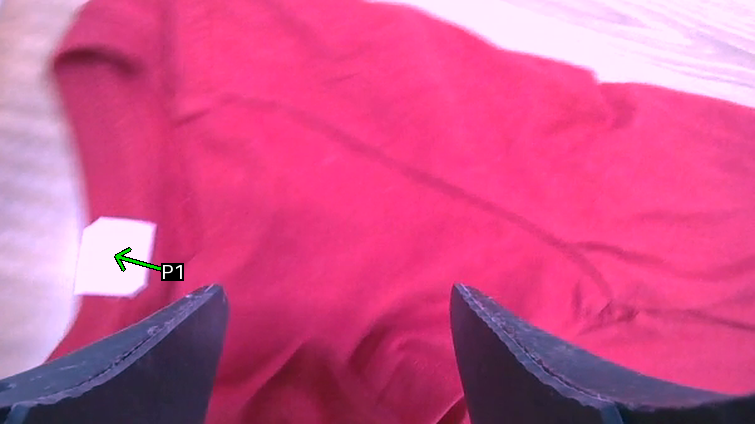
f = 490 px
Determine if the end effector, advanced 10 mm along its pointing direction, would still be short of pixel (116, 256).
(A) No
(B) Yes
(B) Yes
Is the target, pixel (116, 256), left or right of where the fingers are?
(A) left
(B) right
(A) left
